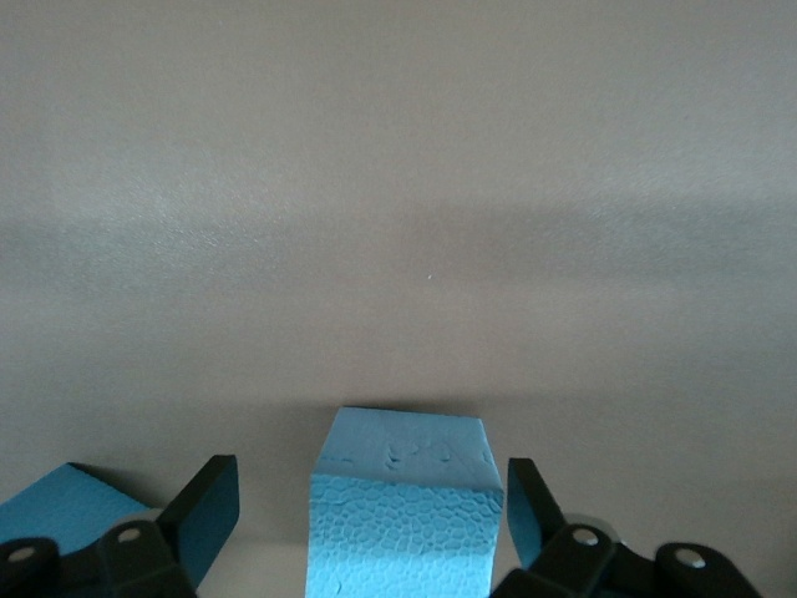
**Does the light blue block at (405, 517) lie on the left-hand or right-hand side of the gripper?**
right

